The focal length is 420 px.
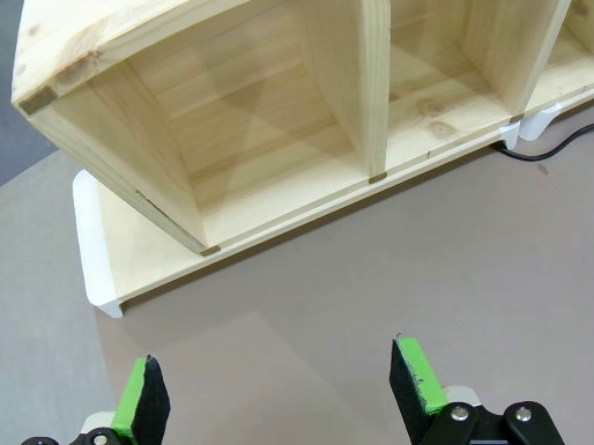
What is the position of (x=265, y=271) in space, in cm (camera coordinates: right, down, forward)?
(-3.7, 5.6, 48.4)

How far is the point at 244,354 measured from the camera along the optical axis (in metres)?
0.454

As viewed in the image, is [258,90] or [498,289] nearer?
[498,289]

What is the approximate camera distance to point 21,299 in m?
0.790

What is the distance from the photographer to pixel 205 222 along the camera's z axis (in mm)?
440

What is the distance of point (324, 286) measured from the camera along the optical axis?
1.527 feet

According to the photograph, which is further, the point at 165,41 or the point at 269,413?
the point at 269,413

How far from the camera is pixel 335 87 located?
0.386m

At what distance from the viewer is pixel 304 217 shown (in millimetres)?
443

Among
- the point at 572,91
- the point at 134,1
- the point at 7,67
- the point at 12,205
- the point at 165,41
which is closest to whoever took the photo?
the point at 134,1

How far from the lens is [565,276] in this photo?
41.7cm

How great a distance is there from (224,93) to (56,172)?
25.89 inches

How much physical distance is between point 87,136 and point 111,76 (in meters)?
0.113

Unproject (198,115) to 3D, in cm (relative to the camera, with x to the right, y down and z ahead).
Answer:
(-12.0, -13.1, 49.1)

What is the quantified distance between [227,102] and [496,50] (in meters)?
0.319

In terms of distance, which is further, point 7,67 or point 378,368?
point 7,67

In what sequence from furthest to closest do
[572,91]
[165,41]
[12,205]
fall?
[12,205] > [572,91] > [165,41]

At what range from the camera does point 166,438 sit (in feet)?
1.419

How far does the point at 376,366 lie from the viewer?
1.393 feet

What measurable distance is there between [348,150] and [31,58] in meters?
0.324

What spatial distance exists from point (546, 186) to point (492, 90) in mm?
137

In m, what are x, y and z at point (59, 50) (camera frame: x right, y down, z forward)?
(-0.125, -0.092, 0.184)

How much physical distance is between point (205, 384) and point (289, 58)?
0.397m
